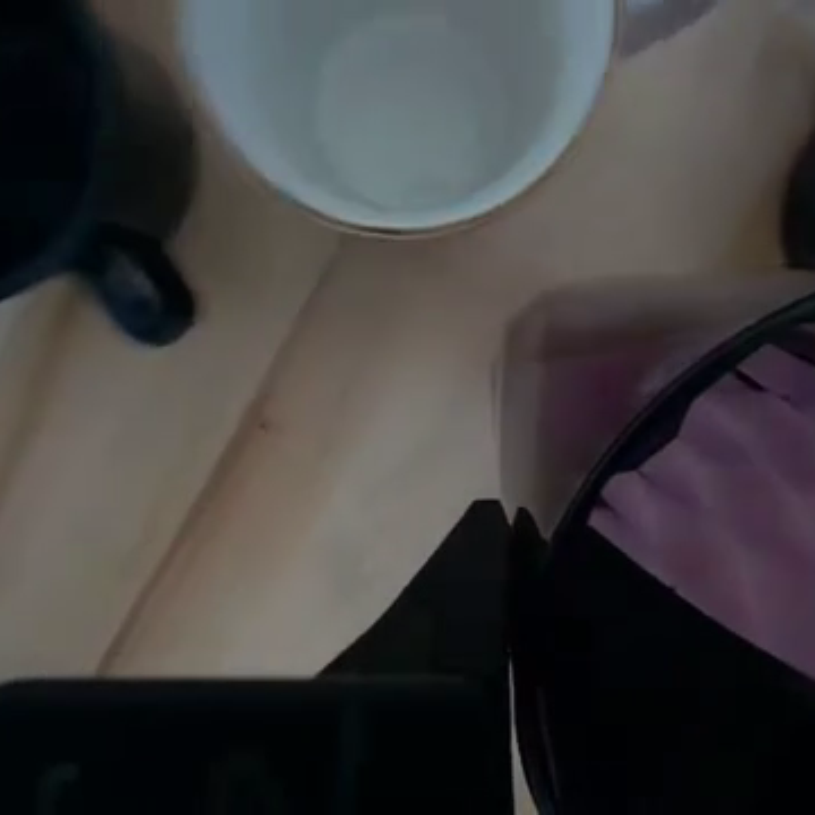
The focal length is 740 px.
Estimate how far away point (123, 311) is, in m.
0.216
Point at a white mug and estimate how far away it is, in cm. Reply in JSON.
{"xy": [399, 91], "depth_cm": 26.5}
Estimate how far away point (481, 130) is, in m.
0.268
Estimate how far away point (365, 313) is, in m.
0.281
